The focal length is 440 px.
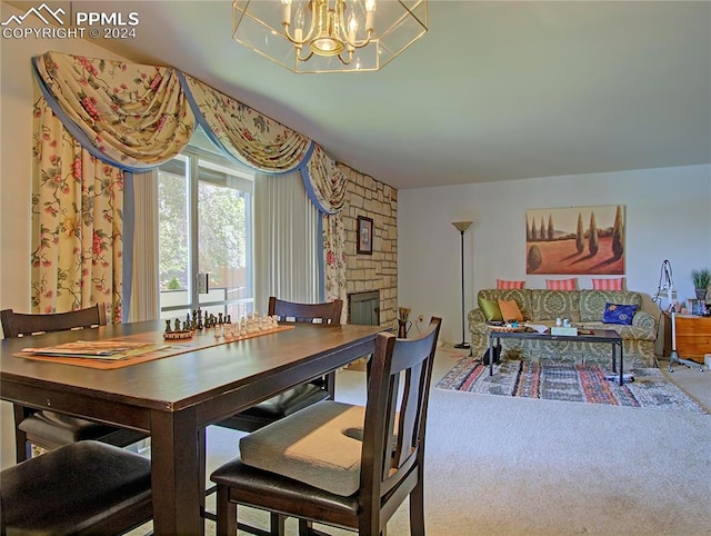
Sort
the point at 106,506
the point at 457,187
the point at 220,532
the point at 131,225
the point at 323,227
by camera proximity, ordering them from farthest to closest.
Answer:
the point at 457,187 → the point at 323,227 → the point at 131,225 → the point at 220,532 → the point at 106,506

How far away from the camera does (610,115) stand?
3.40 metres

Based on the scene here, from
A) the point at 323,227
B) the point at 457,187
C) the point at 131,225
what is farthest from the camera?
the point at 457,187

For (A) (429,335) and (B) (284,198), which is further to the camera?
(B) (284,198)

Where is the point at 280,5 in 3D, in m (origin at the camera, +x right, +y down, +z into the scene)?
(-0.34, -1.17, 1.97)

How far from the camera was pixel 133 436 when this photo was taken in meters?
1.56

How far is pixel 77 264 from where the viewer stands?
2.10 metres

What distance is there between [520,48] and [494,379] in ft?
9.38

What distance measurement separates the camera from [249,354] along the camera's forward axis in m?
1.26

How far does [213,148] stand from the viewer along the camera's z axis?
3.27 metres

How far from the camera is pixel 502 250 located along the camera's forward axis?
5961 millimetres

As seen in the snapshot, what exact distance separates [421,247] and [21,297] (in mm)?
5125

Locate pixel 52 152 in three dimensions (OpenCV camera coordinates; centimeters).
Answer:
(-139, -53, 202)

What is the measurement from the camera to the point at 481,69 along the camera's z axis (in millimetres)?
2623

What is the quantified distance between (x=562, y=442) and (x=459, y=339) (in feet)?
11.6

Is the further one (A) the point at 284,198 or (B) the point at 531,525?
(A) the point at 284,198

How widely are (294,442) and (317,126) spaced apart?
297 cm

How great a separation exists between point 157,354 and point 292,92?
87.5 inches

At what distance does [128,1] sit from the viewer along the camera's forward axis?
1.91 m

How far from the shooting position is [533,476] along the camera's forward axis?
7.22ft

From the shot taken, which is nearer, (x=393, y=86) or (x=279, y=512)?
(x=279, y=512)

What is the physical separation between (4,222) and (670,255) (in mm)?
6190

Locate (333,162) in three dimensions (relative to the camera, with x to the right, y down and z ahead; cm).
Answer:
(-23, -109, 459)
